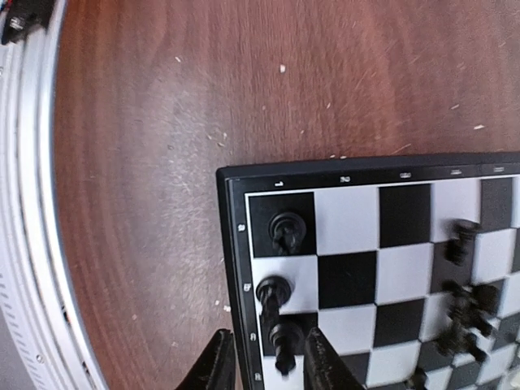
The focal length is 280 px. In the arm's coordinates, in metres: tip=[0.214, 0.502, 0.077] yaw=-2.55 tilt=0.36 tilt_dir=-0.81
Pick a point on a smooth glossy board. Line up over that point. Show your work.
Smooth glossy board: at (348, 218)
Where the gripper would land: (272, 304)
Gap right in the image ~ 0.036 m
Gap up in the image ~ 0.040 m
Image right, in the arm's axes = (cos(yaw), sin(yaw)) = (cos(-2.55), sin(-2.55)) = (-0.830, -0.558)
Image up, in the arm's axes = (-sin(yaw), cos(yaw)) = (0.558, -0.830)
Move = gap right * image right + gap up * image up = 0.036 * (-0.830, -0.558) + 0.040 * (0.558, -0.830) = (-0.008, -0.053) m
Target = tip + move = (0.214, 0.502) + (-0.008, -0.053) = (0.206, 0.449) m
Distance to move = sqrt((-0.008)**2 + (-0.053)**2) = 0.054 m
Lined up before the move (within 0.02 m)? 0.054 >= 0.02, so no
